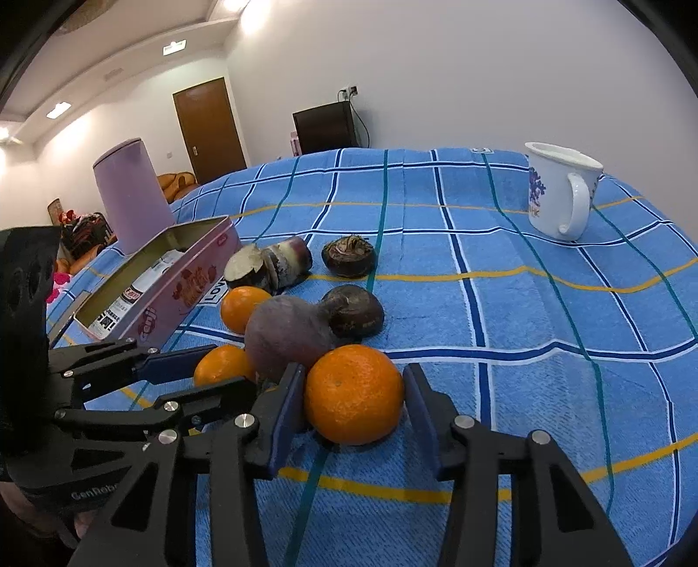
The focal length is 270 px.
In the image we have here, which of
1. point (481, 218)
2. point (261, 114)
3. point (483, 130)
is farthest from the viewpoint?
point (261, 114)

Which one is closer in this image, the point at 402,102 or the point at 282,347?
the point at 282,347

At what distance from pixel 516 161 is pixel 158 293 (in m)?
0.48

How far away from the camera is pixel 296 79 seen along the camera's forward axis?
5.868 feet

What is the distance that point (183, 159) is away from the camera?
10.292 ft

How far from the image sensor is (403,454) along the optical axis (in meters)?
0.11

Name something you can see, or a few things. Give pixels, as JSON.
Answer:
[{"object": "lilac cylinder", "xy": [131, 200]}]

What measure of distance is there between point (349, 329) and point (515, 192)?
0.32m

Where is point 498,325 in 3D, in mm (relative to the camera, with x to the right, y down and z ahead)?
(94, 16, 154)

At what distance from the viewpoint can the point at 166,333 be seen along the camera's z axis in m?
0.20

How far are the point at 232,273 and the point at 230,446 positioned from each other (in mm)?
163

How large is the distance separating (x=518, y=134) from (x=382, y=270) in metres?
1.20

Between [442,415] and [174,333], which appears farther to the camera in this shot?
[174,333]

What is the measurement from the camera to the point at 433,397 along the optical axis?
3.60 inches

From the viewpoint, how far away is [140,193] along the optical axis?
0.36 metres

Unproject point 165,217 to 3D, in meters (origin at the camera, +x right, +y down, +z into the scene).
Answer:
(-0.380, -0.168, 0.431)

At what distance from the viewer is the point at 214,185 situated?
1.512 feet

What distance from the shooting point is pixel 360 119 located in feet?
5.14
